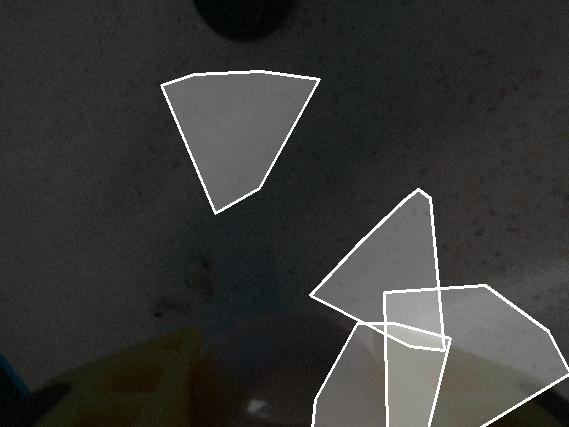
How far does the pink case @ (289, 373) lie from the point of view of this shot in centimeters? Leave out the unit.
7.6
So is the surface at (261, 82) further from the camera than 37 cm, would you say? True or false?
false
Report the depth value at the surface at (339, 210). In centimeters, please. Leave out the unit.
17.0
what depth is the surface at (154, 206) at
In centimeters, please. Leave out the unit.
23.2
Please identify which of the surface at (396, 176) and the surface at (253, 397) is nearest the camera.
surface at (253, 397)
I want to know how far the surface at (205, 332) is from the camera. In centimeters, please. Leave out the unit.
25.4
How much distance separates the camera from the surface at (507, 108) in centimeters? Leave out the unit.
12.5
